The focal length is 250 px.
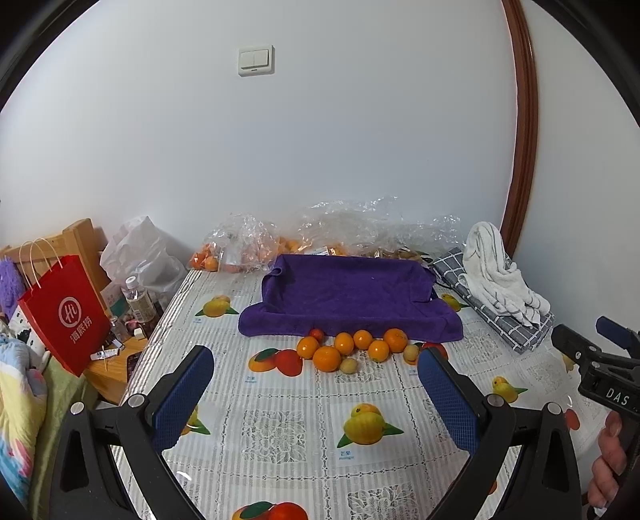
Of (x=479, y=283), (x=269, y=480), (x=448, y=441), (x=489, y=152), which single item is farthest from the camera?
(x=489, y=152)

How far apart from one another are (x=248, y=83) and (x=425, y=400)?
743 mm

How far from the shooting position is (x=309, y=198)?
0.616 meters

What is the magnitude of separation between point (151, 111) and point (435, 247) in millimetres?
863

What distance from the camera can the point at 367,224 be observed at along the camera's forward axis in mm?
597

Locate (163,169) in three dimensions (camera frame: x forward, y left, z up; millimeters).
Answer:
(548, 430, 304)

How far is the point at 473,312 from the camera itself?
45.4 centimetres

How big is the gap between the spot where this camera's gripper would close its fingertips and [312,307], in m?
0.329

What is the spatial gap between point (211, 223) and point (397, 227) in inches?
19.73

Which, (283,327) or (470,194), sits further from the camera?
(470,194)

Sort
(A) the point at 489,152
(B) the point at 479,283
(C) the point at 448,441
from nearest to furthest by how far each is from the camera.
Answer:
(C) the point at 448,441
(B) the point at 479,283
(A) the point at 489,152

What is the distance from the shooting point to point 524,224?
575 mm

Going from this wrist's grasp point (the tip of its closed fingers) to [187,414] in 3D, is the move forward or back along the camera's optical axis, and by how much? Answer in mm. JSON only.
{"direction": "back", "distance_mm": 54}

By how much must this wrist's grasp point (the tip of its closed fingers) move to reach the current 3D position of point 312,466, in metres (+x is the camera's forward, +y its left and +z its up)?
(0.091, 0.004, -0.182)

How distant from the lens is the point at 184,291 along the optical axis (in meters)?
0.491

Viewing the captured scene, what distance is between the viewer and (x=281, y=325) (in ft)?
1.296

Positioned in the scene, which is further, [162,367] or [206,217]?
[206,217]

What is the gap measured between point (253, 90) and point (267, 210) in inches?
12.96

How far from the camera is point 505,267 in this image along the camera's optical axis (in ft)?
1.401

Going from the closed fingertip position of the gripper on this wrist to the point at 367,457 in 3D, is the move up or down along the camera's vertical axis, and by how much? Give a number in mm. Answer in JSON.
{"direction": "down", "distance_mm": 177}

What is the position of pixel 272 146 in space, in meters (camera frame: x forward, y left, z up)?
(0.542, 0.108, 0.325)

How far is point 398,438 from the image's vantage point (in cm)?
24.8

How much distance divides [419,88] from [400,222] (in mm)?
376

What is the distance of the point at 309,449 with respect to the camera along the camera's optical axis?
0.240 m

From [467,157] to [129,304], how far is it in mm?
974

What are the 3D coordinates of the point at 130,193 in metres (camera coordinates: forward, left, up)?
(0.571, 0.576, 0.262)
